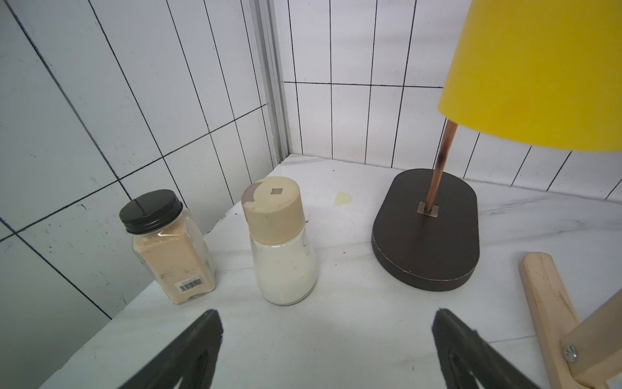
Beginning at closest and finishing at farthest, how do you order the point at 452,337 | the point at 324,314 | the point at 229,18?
the point at 452,337 → the point at 324,314 → the point at 229,18

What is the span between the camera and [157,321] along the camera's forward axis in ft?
0.65

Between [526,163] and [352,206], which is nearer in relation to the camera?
[352,206]

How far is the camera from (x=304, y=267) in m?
0.20

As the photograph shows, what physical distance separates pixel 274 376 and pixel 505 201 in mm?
358

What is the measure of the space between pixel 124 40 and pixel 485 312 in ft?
1.46

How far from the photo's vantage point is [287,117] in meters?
0.48

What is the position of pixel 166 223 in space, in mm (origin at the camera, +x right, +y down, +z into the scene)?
(-120, 22, 173)

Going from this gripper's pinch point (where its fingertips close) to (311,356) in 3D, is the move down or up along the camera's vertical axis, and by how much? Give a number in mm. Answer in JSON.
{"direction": "down", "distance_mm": 70}

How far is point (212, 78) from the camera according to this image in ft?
1.11

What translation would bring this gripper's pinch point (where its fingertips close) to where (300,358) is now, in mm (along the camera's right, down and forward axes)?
(-14, 71, 78)

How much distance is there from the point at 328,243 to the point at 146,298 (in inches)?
7.64

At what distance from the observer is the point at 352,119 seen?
17.14 inches

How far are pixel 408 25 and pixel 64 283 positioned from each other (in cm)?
51.8

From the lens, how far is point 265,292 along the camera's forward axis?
0.20 meters

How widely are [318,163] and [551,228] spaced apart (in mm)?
342

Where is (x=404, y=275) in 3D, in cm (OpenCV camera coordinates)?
(8.5, 7.5, 21.6)

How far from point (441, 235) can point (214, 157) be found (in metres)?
0.35

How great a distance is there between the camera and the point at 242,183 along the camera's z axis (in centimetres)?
41.8

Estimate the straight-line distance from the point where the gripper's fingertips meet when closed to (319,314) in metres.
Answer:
0.12

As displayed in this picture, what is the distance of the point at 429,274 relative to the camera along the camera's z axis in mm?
209

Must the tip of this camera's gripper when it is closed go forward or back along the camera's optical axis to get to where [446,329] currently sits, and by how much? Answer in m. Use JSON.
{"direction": "back", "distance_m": 0.025}

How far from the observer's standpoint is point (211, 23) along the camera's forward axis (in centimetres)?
32.1

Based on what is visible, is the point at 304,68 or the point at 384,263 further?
the point at 304,68

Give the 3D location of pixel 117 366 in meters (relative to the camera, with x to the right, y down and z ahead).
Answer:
(-0.159, 0.127, 0.172)

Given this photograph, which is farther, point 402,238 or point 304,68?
point 304,68

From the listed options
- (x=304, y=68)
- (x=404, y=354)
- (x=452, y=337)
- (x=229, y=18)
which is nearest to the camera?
(x=452, y=337)
